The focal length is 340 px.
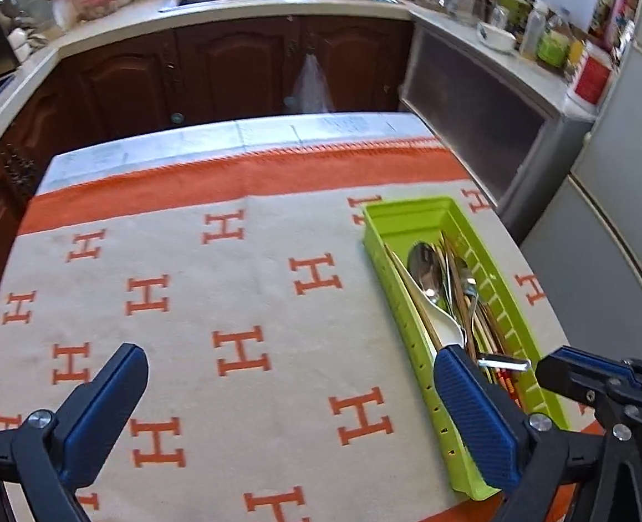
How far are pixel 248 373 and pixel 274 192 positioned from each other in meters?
0.226

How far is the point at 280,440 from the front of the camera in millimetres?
248

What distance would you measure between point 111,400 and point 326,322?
248 mm

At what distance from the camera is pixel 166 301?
0.311m

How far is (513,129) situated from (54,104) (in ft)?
3.790

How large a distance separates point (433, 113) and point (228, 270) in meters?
0.870

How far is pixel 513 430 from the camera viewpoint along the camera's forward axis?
0.069 metres

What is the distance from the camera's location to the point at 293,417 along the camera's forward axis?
261 millimetres

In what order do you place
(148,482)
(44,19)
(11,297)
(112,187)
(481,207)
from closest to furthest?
(148,482) < (11,297) < (112,187) < (481,207) < (44,19)

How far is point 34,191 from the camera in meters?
0.528

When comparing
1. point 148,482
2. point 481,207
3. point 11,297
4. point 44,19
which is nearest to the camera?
point 148,482

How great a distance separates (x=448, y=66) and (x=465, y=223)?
70.1 centimetres

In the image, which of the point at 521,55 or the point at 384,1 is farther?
the point at 384,1

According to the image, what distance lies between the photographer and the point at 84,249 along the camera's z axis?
1.092ft

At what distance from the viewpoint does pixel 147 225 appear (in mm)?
364

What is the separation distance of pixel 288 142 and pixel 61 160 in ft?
1.289

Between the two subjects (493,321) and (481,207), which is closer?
(493,321)

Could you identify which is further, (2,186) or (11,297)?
(2,186)

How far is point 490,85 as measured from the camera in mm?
683

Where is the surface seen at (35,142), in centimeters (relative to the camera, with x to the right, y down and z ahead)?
(-64.7, -27.2, 54.2)

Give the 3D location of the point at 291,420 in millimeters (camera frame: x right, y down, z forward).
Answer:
(-22, 132, 259)

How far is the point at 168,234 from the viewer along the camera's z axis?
35.9cm

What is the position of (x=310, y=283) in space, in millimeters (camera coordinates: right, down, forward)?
(-11, 23, 341)
